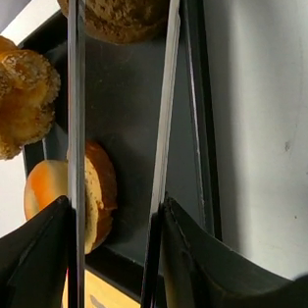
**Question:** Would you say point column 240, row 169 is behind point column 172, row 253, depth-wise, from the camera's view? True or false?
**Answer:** True.

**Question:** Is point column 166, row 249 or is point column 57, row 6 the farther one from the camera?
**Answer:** Point column 57, row 6.

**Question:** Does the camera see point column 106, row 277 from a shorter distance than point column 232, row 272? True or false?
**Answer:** False.

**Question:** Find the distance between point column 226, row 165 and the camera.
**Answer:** 22.6 cm.

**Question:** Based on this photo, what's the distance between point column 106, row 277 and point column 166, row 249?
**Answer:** 22.2 cm.

